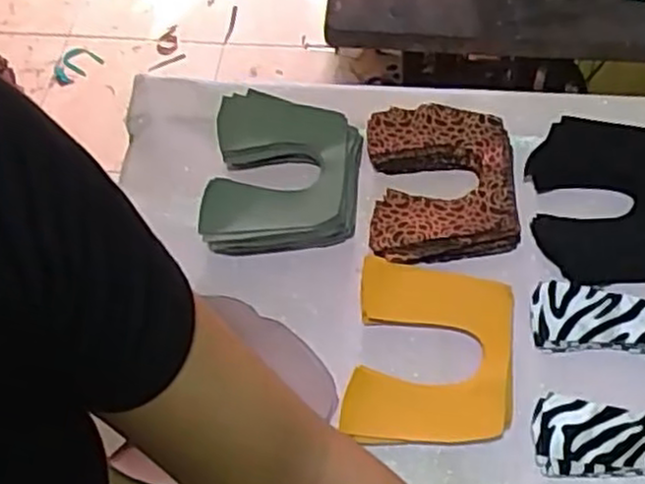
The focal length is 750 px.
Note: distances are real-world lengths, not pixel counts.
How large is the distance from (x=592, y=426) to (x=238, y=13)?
167.3cm

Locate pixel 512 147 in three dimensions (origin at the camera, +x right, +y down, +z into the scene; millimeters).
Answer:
(185, -92, 727)

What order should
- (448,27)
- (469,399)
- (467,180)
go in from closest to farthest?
(469,399)
(467,180)
(448,27)

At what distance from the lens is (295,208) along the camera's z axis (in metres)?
0.671

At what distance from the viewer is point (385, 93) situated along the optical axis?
0.768 metres

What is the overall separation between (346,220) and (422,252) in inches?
2.87

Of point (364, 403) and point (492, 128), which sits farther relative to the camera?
point (492, 128)

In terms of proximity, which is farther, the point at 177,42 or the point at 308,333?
the point at 177,42

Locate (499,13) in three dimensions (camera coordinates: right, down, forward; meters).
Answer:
(0.195, -0.251, 0.822)

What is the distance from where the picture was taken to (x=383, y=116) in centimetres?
72.5

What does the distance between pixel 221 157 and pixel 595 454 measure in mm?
430

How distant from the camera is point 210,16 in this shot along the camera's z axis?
6.655 feet

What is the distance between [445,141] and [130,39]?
4.670 feet

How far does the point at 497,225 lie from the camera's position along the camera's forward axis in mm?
657

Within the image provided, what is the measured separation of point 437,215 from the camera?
66.7cm

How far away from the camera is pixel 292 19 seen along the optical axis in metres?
1.942

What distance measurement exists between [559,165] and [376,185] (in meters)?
0.175

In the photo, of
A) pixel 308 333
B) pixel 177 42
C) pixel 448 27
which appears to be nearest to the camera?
pixel 308 333

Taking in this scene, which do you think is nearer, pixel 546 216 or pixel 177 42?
pixel 546 216

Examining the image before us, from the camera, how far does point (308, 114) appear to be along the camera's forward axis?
72.0cm

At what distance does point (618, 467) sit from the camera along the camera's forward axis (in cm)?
55.0

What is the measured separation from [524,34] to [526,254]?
28.4 centimetres

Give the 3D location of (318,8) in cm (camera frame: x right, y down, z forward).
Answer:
(-1.1, -59.7, 191.9)
